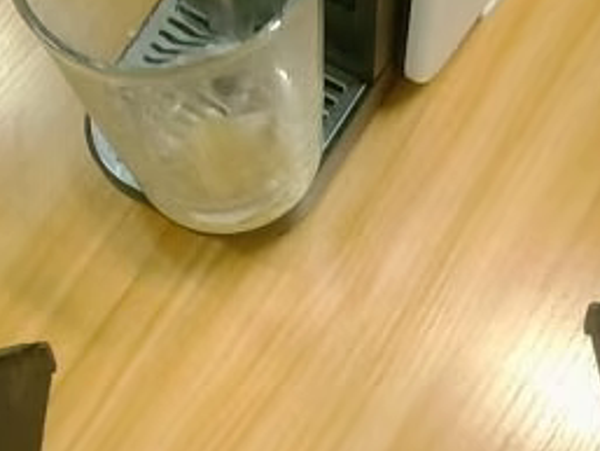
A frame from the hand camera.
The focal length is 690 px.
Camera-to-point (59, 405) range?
24.0 centimetres.
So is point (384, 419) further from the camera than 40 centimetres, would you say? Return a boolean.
False
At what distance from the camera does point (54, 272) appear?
26.2 centimetres.
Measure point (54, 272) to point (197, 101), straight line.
11.4 centimetres.
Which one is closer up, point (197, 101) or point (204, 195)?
Point (197, 101).
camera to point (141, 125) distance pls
19.1 centimetres.
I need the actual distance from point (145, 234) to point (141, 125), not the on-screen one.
8.3 centimetres.
